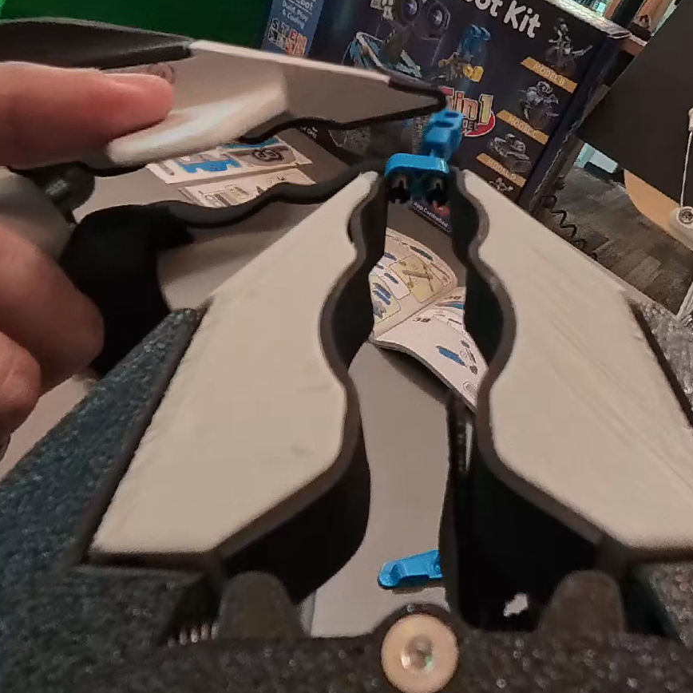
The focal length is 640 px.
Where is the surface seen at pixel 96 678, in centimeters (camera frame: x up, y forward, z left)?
(-2.5, 5.8, 1.9)

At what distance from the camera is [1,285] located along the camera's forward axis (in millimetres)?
130

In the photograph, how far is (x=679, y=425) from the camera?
0.242 ft

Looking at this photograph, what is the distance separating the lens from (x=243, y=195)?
0.489 meters

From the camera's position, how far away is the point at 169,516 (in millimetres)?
73

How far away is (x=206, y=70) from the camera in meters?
0.153

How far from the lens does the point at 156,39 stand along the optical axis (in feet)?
0.508

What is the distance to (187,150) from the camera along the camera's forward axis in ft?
0.435

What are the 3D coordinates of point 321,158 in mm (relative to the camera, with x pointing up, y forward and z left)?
(188, 612, 24)

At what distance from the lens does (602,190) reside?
3566 mm

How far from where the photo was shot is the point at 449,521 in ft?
1.054
